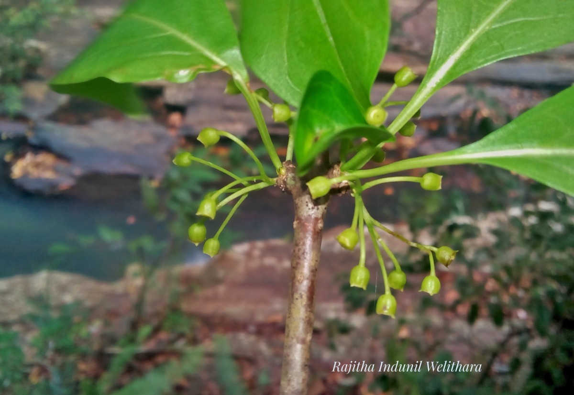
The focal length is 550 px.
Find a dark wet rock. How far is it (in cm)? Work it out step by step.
Pixel: (91, 153)
Edges: (11, 165), (174, 142)
Apparent size = √((174 − 11)² + (165 − 142)²) = 165 px
Actual size ≈ 70.0 cm
Distance = focal length × actual size / apparent size = 550 × 70.0 / 165 = 233.3 cm
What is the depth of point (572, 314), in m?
1.308
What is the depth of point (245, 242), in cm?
229.3
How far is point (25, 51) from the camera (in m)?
2.113
